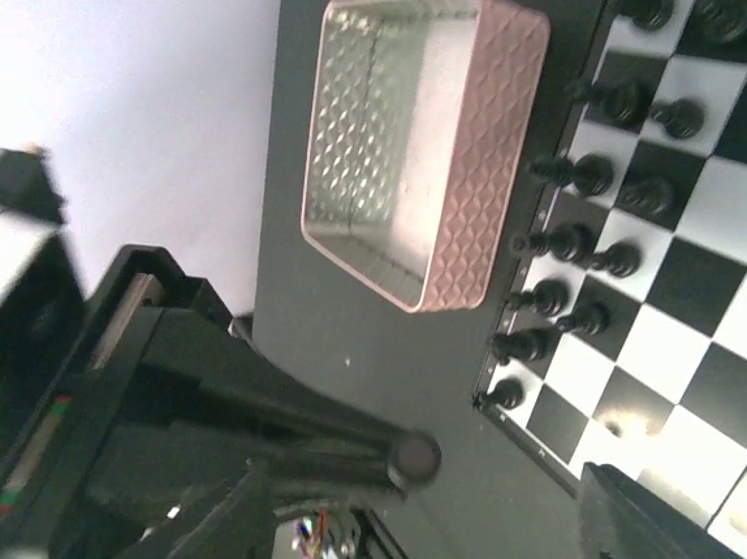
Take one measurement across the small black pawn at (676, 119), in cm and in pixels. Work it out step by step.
Physical span ≈ 1.4 cm
Opposite edges: (676, 100), (676, 138)
Apparent span = 138 − 100 = 38 px
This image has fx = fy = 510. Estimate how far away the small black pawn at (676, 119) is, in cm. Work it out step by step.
Distance from the camera = focal length × physical span ÷ apparent span = 510 × 1.4 ÷ 38 = 18.8 cm
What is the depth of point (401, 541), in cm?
42.4
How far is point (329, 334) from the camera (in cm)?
50.1
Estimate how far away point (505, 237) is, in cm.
30.3
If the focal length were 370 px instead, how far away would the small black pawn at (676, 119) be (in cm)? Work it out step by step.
Distance from the camera = focal length × physical span ÷ apparent span = 370 × 1.4 ÷ 38 = 13.6 cm
